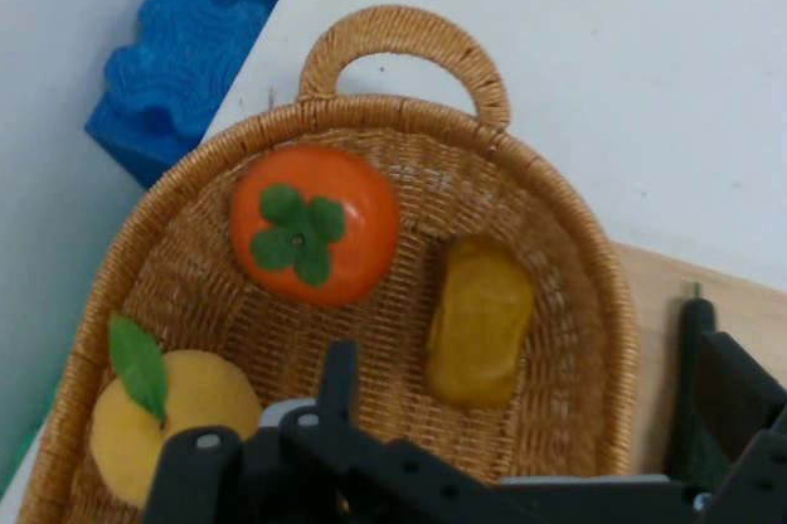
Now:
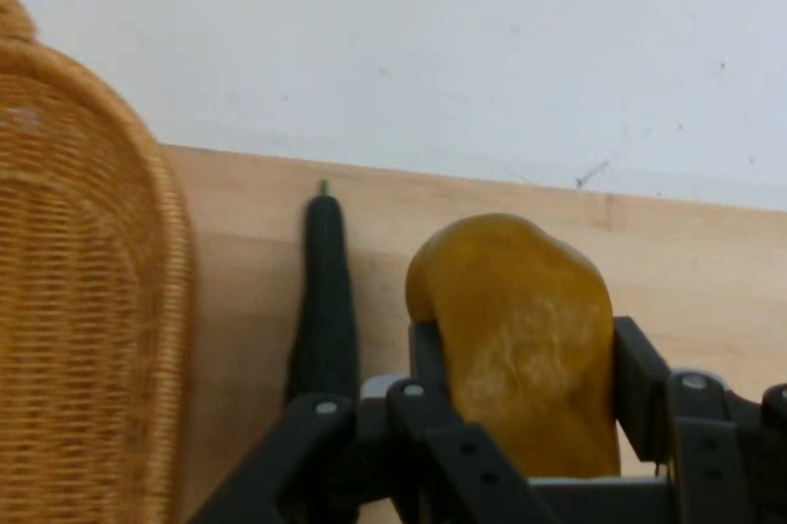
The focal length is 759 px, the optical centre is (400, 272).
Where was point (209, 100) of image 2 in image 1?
[580, 185]
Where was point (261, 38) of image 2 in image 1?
[632, 136]
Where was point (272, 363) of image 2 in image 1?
[635, 442]
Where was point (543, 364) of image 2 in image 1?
out of view
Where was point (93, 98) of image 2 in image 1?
[556, 192]
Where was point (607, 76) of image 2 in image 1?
out of view
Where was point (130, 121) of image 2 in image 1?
[591, 219]
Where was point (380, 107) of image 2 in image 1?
[742, 219]
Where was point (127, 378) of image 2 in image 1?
[514, 431]
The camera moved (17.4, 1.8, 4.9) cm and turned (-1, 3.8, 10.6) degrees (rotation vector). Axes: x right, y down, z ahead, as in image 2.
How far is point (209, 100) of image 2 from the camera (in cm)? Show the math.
Match in image 1: (580, 185)
Lens distortion: small
Corrected for the turn = (580, 185) rotated by (1, -3.8, -10.6) degrees = (508, 146)
Parallax in x = 508 - 209 = 299 px
Pixels from centre = 508 - 400 = 108 px
Depth = (focal length * move right - pixels from centre * move ahead) / parallax = (759 * 17.4 - 108 * 4.9) / 299 = (13206.6 - 529.2) / 299 = 12677.4 / 299 = 42.4 cm
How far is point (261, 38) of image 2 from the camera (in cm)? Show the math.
Match in image 1: (632, 136)
Lens distortion: small
Corrected for the turn = (632, 136) rotated by (1, -3.8, -10.6) degrees = (549, 89)
Parallax in x = 549 - 261 = 288 px
Pixels from centre = 549 - 400 = 149 px
Depth = (focal length * move right - pixels from centre * move ahead) / parallax = (759 * 17.4 - 149 * 4.9) / 288 = (13206.6 - 730.1) / 288 = 12476.5 / 288 = 43.3 cm
